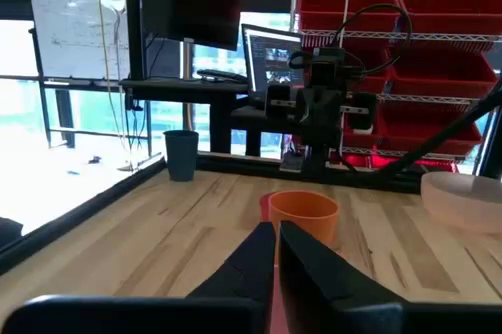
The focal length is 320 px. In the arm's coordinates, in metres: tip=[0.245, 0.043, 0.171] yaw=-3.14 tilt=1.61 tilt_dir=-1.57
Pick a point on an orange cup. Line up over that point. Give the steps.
Orange cup: pixel (305, 208)
Spot straight below the gripper: below the picture
Gap right in the picture ~ 0.083 m
Gap up in the picture ~ 0.337 m
Picture right, in the arm's axes = (cos(yaw), sin(yaw)) = (cos(-3.14), sin(-3.14)) = (-1.000, -0.002)
Picture up, in the arm's axes = (-sin(yaw), cos(yaw)) = (0.002, -1.000)
Move = gap right * picture right + gap up * picture up = 0.083 * (-1.000, -0.002) + 0.337 * (0.002, -1.000) = (-0.082, -0.337) m
Target = tip + move = (0.245, 0.043) + (-0.082, -0.337) = (0.163, -0.294) m
Length of the move = sqrt((-0.082)**2 + (-0.337)**2) = 0.347 m
Lined up already (within 0.02 m)? 0.347 >= 0.02, so no
